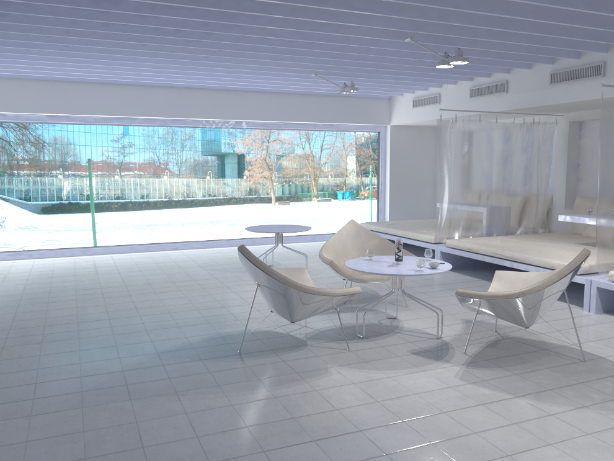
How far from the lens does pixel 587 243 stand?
6.31 meters

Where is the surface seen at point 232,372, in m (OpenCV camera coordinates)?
(-0.47, 0.90, 3.47)

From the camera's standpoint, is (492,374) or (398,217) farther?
(398,217)

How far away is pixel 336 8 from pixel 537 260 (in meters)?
3.11

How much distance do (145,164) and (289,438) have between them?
26.1 feet

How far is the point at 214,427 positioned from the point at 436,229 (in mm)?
4735

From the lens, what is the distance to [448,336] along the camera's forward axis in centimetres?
420

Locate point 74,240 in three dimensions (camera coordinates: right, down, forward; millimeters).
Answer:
(-3984, 170, 9443)

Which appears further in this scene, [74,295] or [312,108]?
[312,108]

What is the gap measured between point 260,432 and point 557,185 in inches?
250

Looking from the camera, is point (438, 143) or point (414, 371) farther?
point (438, 143)

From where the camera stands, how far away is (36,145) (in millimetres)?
9059

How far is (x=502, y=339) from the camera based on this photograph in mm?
4136

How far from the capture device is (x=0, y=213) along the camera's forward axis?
8963 mm

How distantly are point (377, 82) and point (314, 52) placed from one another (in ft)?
6.98

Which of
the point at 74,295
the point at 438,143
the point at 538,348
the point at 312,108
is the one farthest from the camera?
the point at 312,108

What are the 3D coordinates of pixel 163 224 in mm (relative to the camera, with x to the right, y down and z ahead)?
(-2611, -102, 10008)

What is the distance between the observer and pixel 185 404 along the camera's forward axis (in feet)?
9.89

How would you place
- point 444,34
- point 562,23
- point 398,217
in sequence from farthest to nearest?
point 398,217, point 444,34, point 562,23

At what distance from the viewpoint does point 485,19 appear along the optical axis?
4.63 metres

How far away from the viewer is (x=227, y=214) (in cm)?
1046

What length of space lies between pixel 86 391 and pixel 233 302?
2.16 m

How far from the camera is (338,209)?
37.4ft
